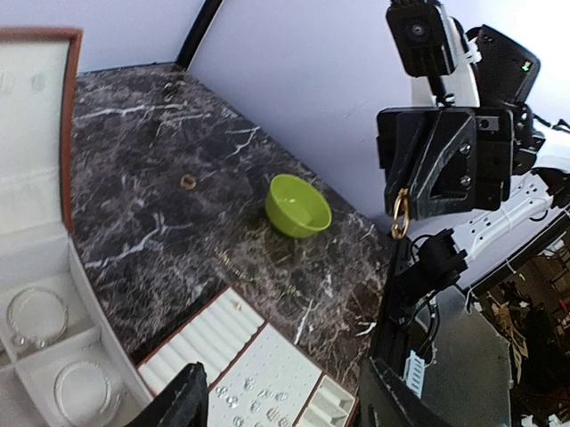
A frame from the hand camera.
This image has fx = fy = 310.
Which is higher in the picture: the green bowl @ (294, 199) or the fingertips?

the green bowl @ (294, 199)

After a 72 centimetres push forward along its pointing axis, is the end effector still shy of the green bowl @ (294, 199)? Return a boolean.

false

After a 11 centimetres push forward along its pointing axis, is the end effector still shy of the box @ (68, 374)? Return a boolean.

false

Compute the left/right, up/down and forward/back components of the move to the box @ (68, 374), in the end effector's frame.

183 millimetres to the left, then 118 millimetres down, then 59 millimetres forward

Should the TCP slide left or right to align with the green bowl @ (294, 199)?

right

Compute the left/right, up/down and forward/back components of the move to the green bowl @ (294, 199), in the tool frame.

24 millimetres to the right, then 99 millimetres down, then 421 millimetres forward

